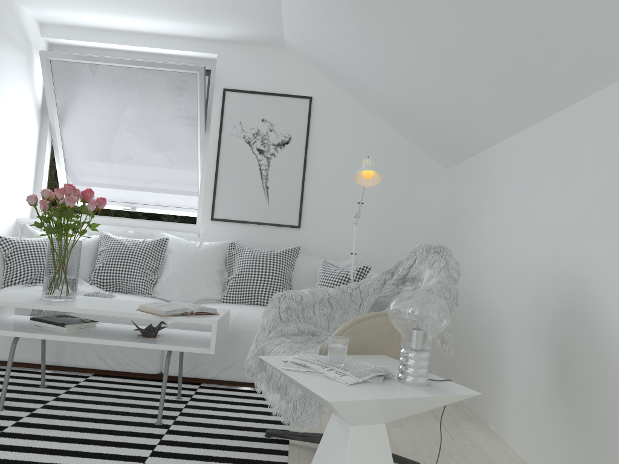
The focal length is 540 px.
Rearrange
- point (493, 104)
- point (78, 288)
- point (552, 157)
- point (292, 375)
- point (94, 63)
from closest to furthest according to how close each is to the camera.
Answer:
point (292, 375) < point (552, 157) < point (493, 104) < point (78, 288) < point (94, 63)

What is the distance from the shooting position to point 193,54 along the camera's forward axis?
440cm

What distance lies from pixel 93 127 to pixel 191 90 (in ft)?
3.03

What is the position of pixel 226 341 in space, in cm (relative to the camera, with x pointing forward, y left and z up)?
(322, 50, -66)

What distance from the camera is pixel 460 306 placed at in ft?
12.0

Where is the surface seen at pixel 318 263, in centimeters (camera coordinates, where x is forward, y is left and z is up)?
(385, -7, -22)

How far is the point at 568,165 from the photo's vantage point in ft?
7.65

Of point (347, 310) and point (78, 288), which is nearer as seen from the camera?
point (347, 310)

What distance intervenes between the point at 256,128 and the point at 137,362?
206cm

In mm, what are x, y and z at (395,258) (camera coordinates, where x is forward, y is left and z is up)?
(4323, -690, -217)

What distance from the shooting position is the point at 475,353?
3.30 meters

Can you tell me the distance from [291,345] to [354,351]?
328 mm

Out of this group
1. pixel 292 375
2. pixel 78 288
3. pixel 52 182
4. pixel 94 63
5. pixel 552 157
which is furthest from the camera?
pixel 52 182

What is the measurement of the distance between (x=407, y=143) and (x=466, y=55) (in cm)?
178

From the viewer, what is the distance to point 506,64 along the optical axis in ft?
7.91

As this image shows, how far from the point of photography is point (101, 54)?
4.47 metres

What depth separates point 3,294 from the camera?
2746 mm

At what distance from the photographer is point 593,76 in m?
2.08

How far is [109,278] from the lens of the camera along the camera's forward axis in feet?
12.2

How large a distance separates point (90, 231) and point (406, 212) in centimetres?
254

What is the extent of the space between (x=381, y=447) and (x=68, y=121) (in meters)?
3.95

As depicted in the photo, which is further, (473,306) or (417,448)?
(473,306)
